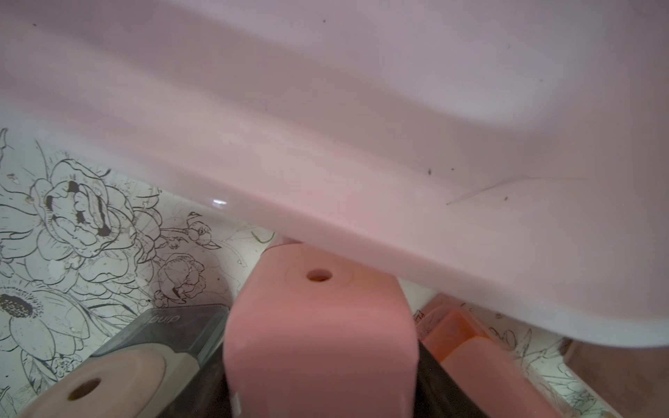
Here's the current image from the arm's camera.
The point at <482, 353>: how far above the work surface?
0.038 m
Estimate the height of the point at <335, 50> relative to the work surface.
0.000 m
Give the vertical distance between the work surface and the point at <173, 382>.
0.051 m
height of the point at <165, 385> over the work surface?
0.054 m
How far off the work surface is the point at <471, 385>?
0.047 m
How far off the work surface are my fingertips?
0.043 m
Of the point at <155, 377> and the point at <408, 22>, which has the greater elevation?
the point at <155, 377>
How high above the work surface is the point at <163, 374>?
0.050 m
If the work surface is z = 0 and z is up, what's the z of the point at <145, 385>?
0.056 m
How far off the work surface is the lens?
0.125 m
